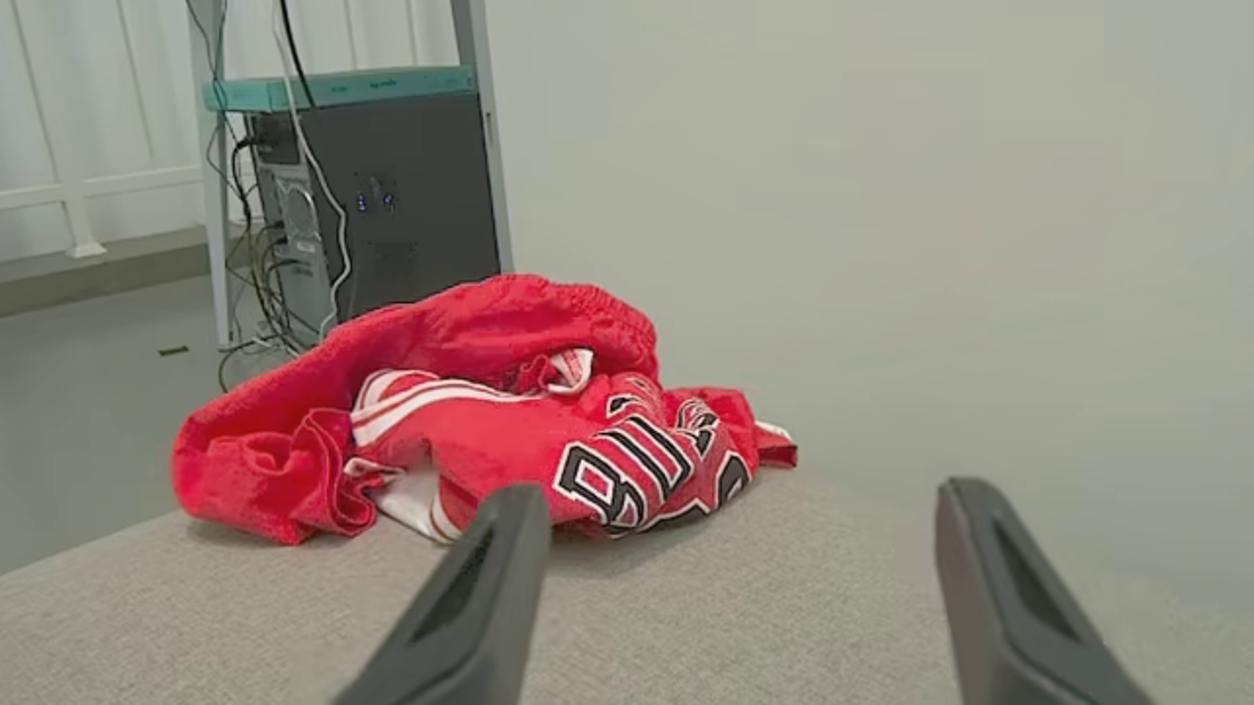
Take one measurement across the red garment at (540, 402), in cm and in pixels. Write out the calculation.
Actual span ≈ 27.3 cm
Edges: (192, 415), (741, 396)
Span in pixels = sqrt((741 - 192)^2 + (415 - 396)^2) = 549 px
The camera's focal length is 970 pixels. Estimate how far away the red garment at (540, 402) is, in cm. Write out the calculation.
Depth = focal length * actual span / span in pixels = 970 * 27.3 / 549 = 48.2 cm
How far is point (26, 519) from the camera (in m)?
1.370
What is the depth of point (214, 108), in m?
1.696
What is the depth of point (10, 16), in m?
2.255
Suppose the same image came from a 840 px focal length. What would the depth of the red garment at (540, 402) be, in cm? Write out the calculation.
Depth = focal length * actual span / span in pixels = 840 * 27.3 / 549 = 41.8 cm
